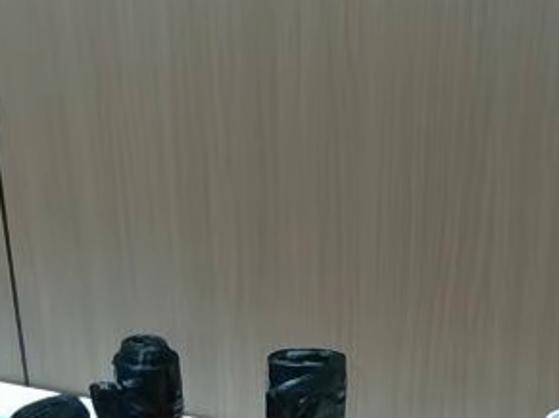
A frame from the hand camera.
**Question:** please estimate depth for the point at x=406, y=129
Reply in plain English.
**Answer:** About 22.1 inches from the camera.

**Question:** Compare the point at x=452, y=167 with the point at x=60, y=183: which one is closer to the camera? Reply in plain English.
**Answer:** The point at x=452, y=167 is nearer the lens.

**Question:** Camera-to-point at x=37, y=125 range? Reply in plain English.
**Answer:** Maybe 26.8 inches.

**Question:** Where along the depth axis is the point at x=50, y=300, counting from the camera? Reply in plain English.
**Answer:** Its depth is about 28.4 inches.

**Question:** What's the distance from my viewpoint to the point at x=62, y=60? Reply in plain English.
**Answer:** I'd say 25.9 inches.

**Question:** Quick one: depth of the point at x=148, y=231? Reply in plain English.
**Answer:** Depth: 26.1 inches.

